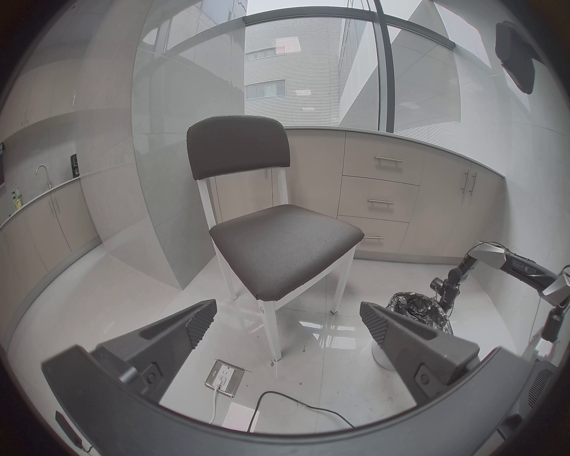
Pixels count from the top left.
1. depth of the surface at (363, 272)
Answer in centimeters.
89.3cm
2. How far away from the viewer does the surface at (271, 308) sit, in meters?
0.302m
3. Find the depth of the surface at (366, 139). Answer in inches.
24.8in
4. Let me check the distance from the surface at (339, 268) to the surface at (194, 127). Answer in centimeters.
100.5cm
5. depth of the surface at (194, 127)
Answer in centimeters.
36.6cm
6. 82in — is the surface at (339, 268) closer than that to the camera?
yes
